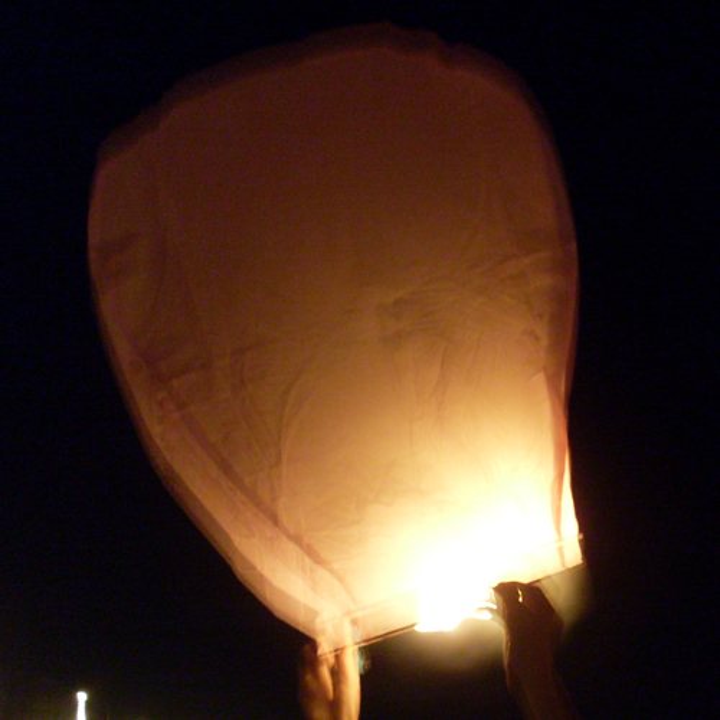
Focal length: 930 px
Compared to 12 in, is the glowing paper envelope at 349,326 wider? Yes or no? yes
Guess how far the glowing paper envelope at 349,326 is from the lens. Roughly 1383 mm.
